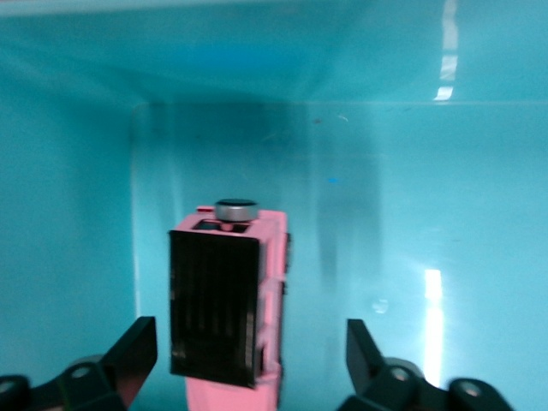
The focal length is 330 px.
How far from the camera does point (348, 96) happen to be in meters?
0.172

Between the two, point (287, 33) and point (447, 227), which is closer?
point (287, 33)

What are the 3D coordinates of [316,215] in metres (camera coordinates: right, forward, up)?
(0.023, 0.189, -0.005)

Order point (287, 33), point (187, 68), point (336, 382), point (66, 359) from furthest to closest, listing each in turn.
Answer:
point (336, 382) > point (66, 359) > point (187, 68) > point (287, 33)

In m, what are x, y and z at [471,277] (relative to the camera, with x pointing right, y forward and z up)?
(0.105, 0.177, -0.038)

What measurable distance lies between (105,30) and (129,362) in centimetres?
11.9

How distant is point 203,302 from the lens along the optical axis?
0.465 feet

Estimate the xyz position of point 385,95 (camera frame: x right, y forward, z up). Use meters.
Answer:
(0.056, 0.168, 0.057)

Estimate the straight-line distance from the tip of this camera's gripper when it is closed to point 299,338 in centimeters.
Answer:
5.0

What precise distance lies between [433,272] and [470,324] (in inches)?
1.39

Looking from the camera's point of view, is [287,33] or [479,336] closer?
[287,33]

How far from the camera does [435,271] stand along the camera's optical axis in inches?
7.10

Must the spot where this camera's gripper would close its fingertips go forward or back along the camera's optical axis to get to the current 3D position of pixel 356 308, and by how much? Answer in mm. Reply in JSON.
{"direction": "forward", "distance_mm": 28}

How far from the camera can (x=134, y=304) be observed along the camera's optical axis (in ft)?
0.702

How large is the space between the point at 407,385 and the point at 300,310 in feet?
0.336

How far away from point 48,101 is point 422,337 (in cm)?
22.8

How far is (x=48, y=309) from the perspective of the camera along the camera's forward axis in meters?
0.157

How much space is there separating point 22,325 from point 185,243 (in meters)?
0.083

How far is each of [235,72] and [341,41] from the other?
5.0 centimetres

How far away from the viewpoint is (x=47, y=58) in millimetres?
133

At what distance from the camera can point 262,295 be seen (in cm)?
14.2

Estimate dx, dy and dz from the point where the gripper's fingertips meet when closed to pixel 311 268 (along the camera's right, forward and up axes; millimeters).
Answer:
(31, 30, 24)

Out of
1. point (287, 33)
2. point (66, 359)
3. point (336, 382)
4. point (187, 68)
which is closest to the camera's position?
point (287, 33)

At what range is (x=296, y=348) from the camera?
7.98 inches

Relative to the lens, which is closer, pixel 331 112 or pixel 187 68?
pixel 187 68

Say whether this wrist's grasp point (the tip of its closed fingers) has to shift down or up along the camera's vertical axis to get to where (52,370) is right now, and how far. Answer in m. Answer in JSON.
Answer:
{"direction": "down", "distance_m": 0.020}

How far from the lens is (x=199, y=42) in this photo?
0.119 m
